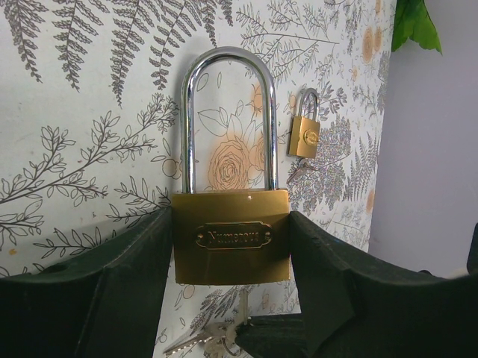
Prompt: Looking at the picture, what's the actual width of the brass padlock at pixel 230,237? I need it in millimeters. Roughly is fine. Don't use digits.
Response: Forty-seven millimetres

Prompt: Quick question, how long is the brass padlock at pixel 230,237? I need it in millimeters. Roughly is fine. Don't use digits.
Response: One hundred fourteen millimetres

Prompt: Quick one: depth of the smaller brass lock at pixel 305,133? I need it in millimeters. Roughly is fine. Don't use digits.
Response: Two hundred thirty-three millimetres

